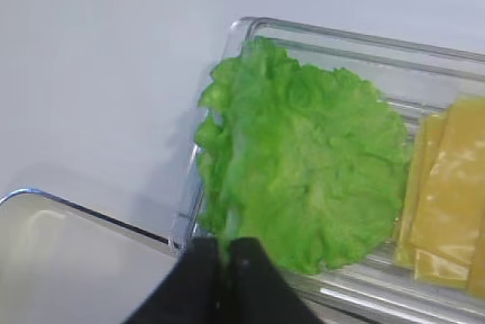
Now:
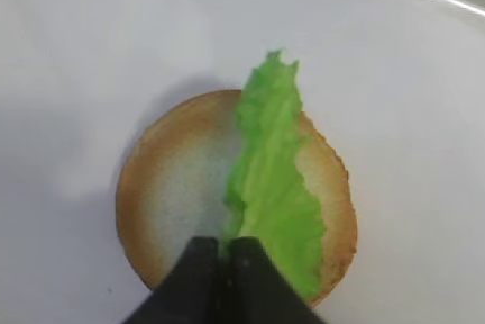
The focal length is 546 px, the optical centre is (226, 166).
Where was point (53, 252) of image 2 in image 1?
out of view
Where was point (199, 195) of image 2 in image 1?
out of view
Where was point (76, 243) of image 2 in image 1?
out of view
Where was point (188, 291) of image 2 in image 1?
on the gripper
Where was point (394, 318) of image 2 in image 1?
out of view
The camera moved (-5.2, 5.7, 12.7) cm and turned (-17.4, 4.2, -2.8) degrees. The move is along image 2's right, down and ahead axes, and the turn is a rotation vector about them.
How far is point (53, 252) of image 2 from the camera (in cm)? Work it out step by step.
Match in image 1: out of view, so can't triangulate
Depth ~ 24.8 cm
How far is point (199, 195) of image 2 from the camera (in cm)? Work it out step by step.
Match in image 1: out of view, so can't triangulate
Depth ~ 21.7 cm
